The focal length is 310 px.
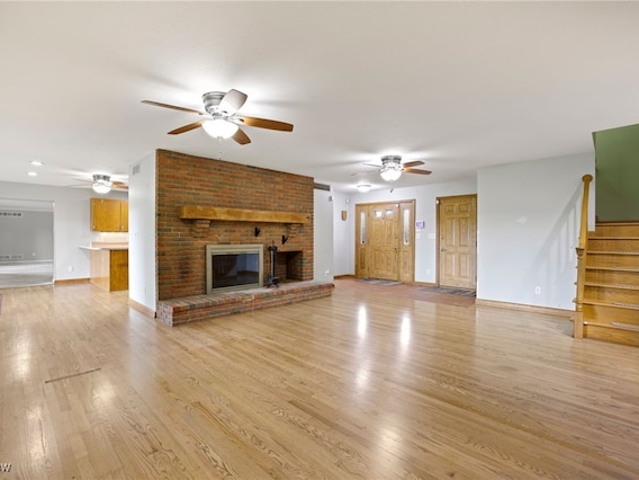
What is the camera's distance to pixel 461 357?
10.4ft

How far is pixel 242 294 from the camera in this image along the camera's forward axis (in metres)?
5.05

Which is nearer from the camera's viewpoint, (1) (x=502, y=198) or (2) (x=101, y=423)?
(2) (x=101, y=423)

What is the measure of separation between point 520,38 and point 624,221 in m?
4.71

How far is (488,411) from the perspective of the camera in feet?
7.26

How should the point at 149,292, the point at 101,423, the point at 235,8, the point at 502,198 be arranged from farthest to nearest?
1. the point at 502,198
2. the point at 149,292
3. the point at 101,423
4. the point at 235,8

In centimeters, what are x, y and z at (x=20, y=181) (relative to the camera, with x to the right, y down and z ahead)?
(-674, -131, 682)

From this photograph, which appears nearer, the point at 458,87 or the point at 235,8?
the point at 235,8

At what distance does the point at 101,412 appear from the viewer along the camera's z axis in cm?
209

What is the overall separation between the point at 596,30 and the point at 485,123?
5.08ft

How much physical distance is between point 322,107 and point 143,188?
342cm

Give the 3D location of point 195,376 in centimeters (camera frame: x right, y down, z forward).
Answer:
(-107, 117, 266)

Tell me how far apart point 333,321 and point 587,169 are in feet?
14.5

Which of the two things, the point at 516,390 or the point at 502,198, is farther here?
the point at 502,198

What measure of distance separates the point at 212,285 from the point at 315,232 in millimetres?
2884

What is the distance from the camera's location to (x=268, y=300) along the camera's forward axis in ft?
17.3

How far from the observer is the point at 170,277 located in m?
4.64

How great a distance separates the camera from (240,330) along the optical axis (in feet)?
13.1

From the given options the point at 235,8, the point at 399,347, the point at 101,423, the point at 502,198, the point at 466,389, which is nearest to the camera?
the point at 235,8

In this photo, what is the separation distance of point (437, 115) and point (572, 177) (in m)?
3.17

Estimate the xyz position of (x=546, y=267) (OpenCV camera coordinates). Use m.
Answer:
(3.62, 0.44, 5.16)

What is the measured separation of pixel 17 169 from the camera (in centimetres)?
556

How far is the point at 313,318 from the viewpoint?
4617 millimetres
